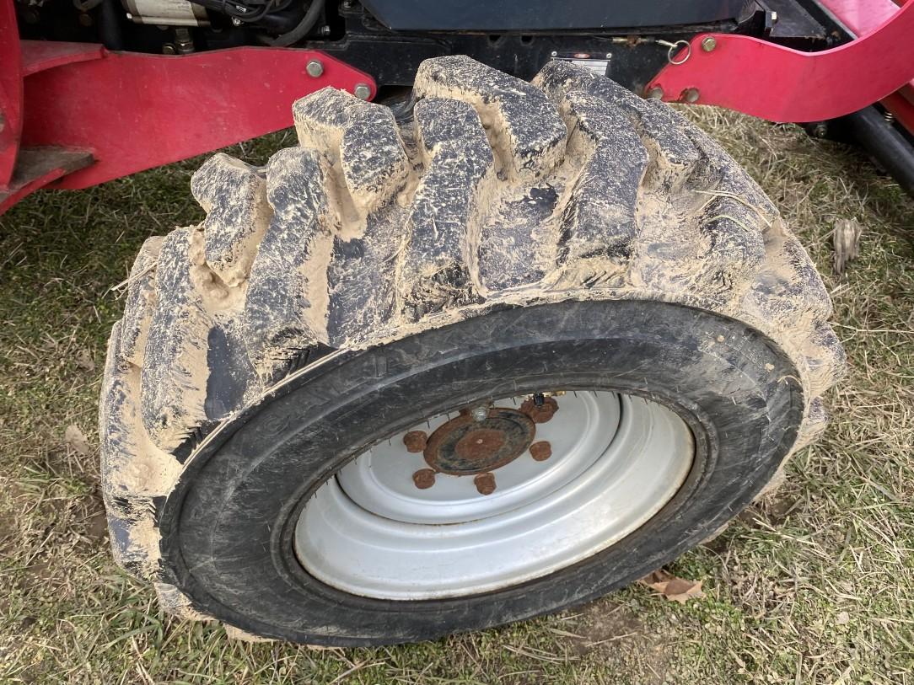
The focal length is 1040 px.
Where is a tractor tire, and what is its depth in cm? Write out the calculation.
Pixel: (457, 363)
Opposite edges: (106, 473), (803, 254)
Size in the image = sqrt((803 - 106)^2 + (473 - 254)^2) = 731 px
True size ≈ 62.0 cm
Depth = focal length * true size / size in the image = 1040 * 62.0 / 731 = 88.2 cm
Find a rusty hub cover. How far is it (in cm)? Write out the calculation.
Pixel: (479, 442)
Opposite edges: (425, 457), (535, 426)
Size in the image = sqrt((535 - 425)^2 + (457 - 426)^2) = 114 px
True size ≈ 11.9 cm
Depth = focal length * true size / size in the image = 1040 * 11.9 / 114 = 108.6 cm
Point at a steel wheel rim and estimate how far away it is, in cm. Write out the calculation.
Pixel: (502, 522)
Opposite edges: (299, 561), (691, 452)
Size in the image = sqrt((691 - 299)^2 + (561 - 452)^2) = 407 px
True size ≈ 44.0 cm
Depth = focal length * true size / size in the image = 1040 * 44.0 / 407 = 112.4 cm
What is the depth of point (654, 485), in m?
1.094
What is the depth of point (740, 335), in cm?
89.6
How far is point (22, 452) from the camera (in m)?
1.298
